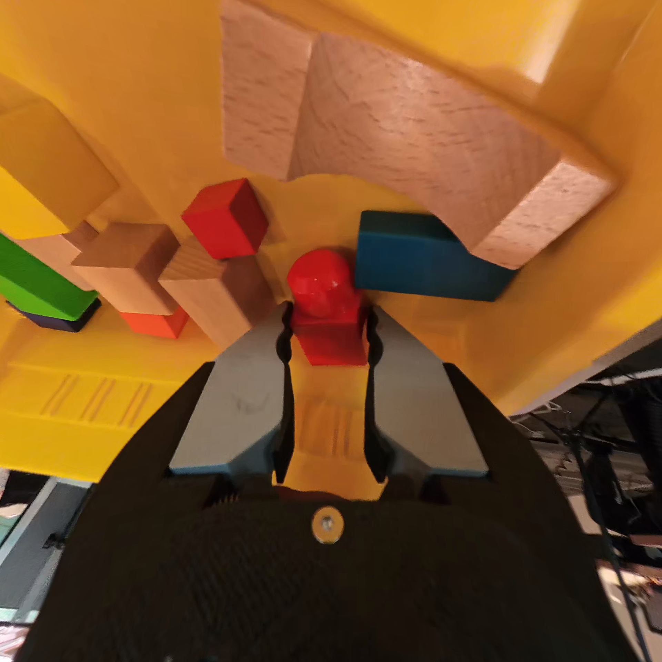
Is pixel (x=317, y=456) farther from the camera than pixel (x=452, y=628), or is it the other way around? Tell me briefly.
Ranking pixel (x=317, y=456) and pixel (x=452, y=628) by depth, the farther comes out as pixel (x=317, y=456).
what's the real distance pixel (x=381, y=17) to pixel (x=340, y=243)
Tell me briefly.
As the crow flies, pixel (x=381, y=17) to pixel (x=340, y=243) is 0.067 meters.
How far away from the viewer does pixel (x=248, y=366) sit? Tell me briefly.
In camera coordinates, pixel (x=248, y=366) has a depth of 0.092 meters.
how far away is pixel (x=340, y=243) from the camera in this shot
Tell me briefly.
From the viewpoint of this photo, pixel (x=340, y=243) is 0.122 meters away.
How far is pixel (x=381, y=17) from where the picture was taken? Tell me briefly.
Pixel (x=381, y=17) appears at a camera distance of 0.068 meters.
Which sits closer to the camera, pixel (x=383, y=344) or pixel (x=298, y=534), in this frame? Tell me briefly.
Looking at pixel (x=383, y=344) and pixel (x=298, y=534), what sits nearer the lens is pixel (x=298, y=534).
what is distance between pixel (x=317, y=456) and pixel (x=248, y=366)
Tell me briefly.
The distance of pixel (x=317, y=456) from pixel (x=248, y=366) is about 0.071 meters.
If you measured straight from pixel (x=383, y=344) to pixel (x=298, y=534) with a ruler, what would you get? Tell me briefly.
The 3D distance between pixel (x=383, y=344) and pixel (x=298, y=534) comes to 0.067 meters.
